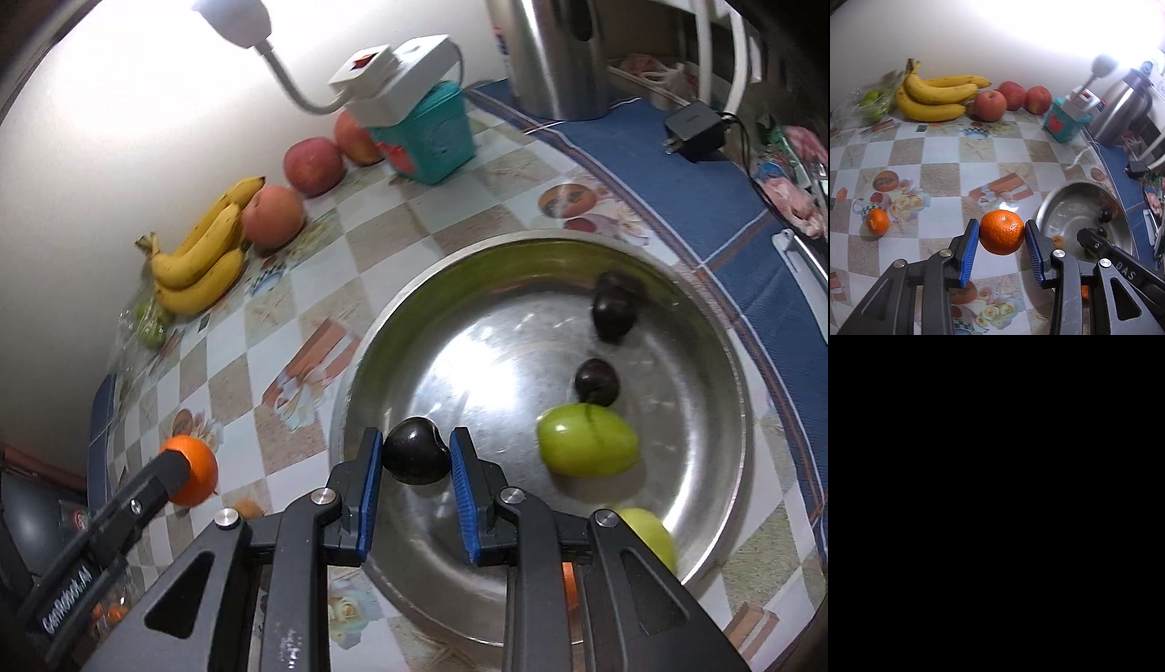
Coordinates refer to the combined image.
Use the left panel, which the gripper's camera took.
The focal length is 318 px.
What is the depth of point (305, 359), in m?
0.244
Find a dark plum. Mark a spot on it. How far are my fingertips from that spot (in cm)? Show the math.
Where the fingertips would meet: at (414, 442), depth ≈ 12.9 cm
Dark plum: at (416, 458), depth ≈ 11.4 cm
Ahead = object depth - fingertip depth = 11.4 - 12.9 = -1.5 cm
Right of the fingertips ≈ 0.0 cm
Down from the fingertips ≈ 0.2 cm
Distance = sqrt(ahead^2 + right^2 + down^2) = sqrt((-1.5)^2 + 0.0^2 + 0.2^2) = 1.5 cm
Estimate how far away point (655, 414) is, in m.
0.138
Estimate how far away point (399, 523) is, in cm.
16.3
